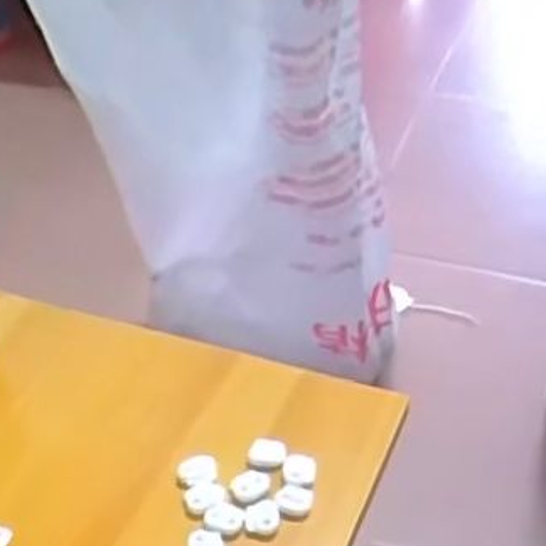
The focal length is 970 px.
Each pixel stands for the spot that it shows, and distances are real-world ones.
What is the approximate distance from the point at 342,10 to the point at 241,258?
0.301 meters

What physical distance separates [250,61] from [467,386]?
0.645m

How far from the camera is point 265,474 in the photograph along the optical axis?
57.1cm

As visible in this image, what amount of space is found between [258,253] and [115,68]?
9.95 inches

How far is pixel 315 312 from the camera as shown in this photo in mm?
1174

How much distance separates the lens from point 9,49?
6.977 ft

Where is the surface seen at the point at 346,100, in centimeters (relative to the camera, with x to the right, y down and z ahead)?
(8.1, -18.1, 106.3)

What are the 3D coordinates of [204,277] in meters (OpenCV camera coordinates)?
(-0.081, 0.008, 1.219)

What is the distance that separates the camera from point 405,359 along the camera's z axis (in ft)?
4.857

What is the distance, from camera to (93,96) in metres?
1.189

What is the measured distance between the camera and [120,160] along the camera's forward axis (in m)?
1.294

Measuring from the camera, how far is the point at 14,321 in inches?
26.89

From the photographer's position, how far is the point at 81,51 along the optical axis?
1.125 meters

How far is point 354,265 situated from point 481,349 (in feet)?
1.498

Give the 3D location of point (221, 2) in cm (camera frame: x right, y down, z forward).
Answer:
(-4.6, -26.0, 100.3)

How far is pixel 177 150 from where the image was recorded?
1254mm
